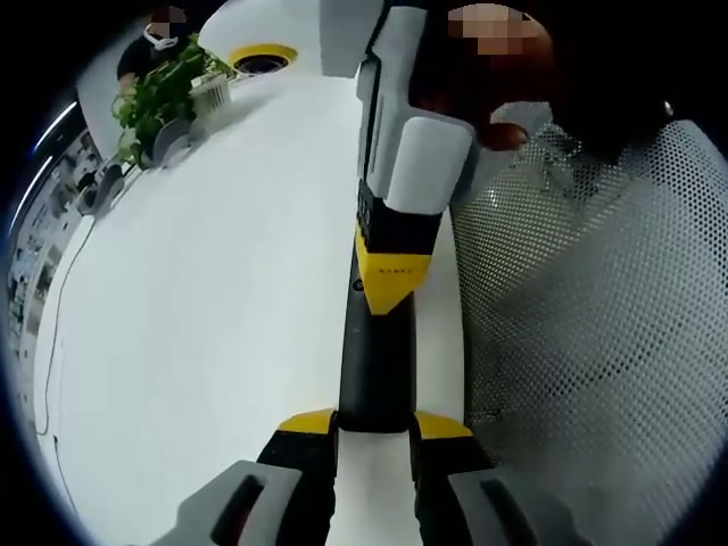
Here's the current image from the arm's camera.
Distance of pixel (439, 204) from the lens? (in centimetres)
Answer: Looks like 7.0 cm.
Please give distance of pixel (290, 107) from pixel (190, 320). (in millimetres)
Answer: Approximately 438 mm.
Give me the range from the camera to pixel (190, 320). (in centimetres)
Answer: About 14.7 cm from the camera.
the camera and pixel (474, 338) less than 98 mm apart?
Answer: Nope
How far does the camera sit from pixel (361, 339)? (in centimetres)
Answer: Roughly 12.9 cm.
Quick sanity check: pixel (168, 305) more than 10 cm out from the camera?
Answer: Yep
